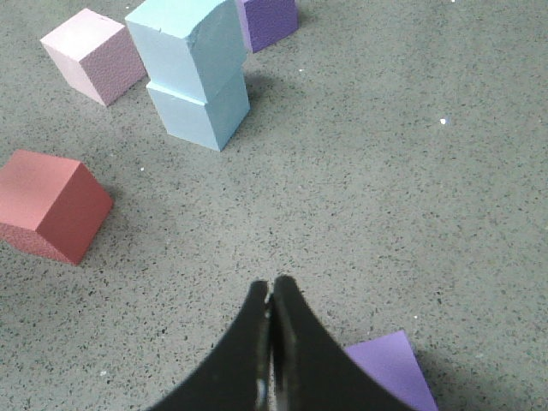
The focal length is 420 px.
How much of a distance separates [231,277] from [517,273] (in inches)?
8.11

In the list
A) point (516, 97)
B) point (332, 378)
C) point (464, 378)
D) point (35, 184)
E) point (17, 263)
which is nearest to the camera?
point (332, 378)

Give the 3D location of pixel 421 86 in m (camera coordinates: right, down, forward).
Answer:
(0.145, -0.106, 0.410)

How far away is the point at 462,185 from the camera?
345 mm

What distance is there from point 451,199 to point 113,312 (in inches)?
10.88

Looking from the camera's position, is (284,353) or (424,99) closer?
(284,353)

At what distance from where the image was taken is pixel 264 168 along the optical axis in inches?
14.80

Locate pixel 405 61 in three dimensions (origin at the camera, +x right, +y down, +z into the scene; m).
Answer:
(0.136, -0.136, 0.431)

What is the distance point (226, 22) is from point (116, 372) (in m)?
0.264

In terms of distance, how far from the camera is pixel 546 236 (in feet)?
1.030

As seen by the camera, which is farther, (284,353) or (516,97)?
(516,97)

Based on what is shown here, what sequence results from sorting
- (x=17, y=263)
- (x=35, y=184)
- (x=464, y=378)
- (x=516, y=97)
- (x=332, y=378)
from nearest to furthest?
(x=332, y=378) < (x=464, y=378) < (x=35, y=184) < (x=17, y=263) < (x=516, y=97)

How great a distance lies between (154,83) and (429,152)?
24.2 centimetres

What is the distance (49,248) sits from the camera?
32.0cm

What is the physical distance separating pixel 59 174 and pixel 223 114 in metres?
0.139

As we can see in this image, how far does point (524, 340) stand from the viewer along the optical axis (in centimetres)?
27.7

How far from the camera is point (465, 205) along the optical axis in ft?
1.099

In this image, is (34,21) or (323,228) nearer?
(323,228)

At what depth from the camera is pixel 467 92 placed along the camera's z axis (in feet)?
1.310

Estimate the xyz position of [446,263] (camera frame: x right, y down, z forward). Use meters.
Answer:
(0.128, 0.050, 0.311)

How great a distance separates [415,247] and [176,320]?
0.608 ft

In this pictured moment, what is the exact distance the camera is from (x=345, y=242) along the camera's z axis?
32.8 cm

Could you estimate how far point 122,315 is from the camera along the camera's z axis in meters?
0.315
